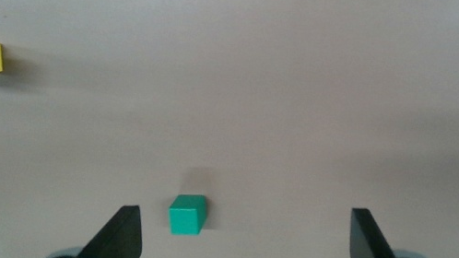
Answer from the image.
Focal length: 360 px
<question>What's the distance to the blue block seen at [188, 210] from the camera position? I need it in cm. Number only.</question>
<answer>59.5</answer>
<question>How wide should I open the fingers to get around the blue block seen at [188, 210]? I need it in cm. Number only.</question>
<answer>6.2</answer>
